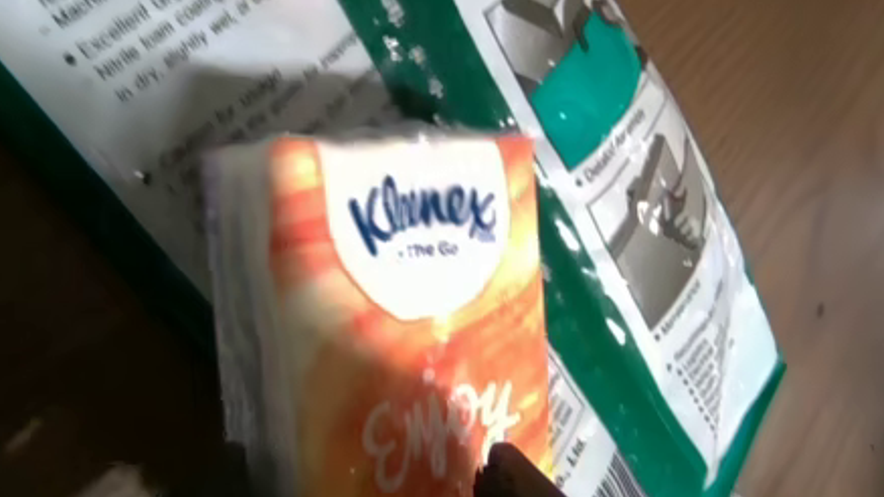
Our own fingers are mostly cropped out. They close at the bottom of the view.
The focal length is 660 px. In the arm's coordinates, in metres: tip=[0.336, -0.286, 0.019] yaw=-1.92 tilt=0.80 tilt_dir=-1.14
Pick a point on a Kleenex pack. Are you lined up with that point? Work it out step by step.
Kleenex pack: pixel (405, 348)
Going straight down, the gripper lands at: (352, 479)
Offset right in the image ~ -0.001 m
Offset up in the image ~ 0.020 m
Image right, in the arm's axes = (cos(yaw), sin(yaw)) = (cos(-1.92), sin(-1.92)) = (-0.342, -0.940)
Image up, in the arm's axes = (-sin(yaw), cos(yaw)) = (0.940, -0.342)
Move = offset right * image right + offset up * image up = -0.001 * (-0.342, -0.940) + 0.020 * (0.940, -0.342) = (0.019, -0.006) m
New position = tip + move = (0.336, -0.286) + (0.019, -0.006) = (0.355, -0.292) m
Distance to move = sqrt(0.019**2 + (-0.006)**2) = 0.01992 m
Lined up (within 0.02 m)? 0.01992 < 0.02, so yes
